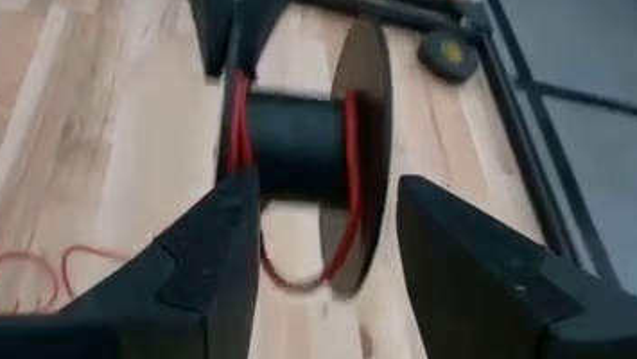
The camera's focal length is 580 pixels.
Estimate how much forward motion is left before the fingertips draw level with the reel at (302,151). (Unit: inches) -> Approximately 0.8 inches.
